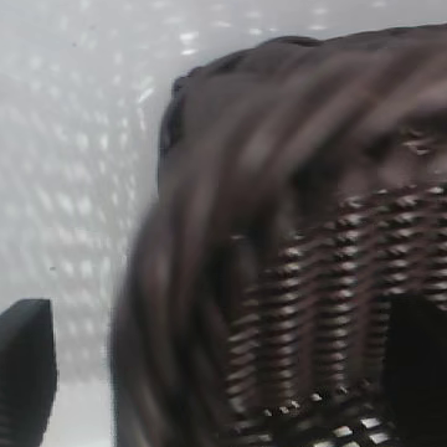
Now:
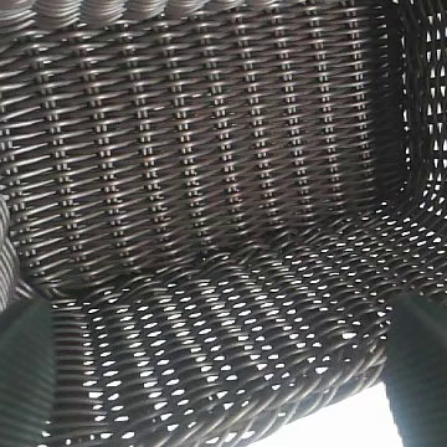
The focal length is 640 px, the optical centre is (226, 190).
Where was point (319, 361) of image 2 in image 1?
out of view
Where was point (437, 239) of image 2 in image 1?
out of view
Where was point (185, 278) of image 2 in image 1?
hidden
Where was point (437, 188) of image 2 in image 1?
out of view
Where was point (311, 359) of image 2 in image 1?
out of view
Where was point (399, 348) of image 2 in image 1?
on the gripper
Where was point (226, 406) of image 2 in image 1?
out of view
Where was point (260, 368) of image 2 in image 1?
out of view
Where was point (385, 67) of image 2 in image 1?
out of view
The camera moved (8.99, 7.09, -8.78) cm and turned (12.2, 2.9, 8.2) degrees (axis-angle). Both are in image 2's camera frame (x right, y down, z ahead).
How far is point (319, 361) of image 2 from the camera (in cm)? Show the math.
Same point in image 1: out of view, so can't triangulate
Depth ≈ 26.3 cm
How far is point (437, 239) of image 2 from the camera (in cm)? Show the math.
Same point in image 1: out of view, so can't triangulate
Depth ≈ 34.3 cm
